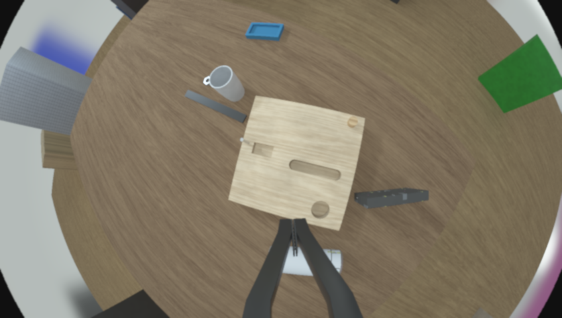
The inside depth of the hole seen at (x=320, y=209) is 2.6 centimetres.
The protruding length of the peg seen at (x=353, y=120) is 1.5 centimetres.
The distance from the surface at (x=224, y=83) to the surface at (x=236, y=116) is 7.9 centimetres.
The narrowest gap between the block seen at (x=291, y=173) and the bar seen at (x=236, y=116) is 2.0 centimetres.
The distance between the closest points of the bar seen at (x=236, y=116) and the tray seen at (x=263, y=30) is 18.2 centimetres.
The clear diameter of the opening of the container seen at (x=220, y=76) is 4.5 centimetres.
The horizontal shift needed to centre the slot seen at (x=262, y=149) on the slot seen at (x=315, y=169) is 9.9 centimetres.
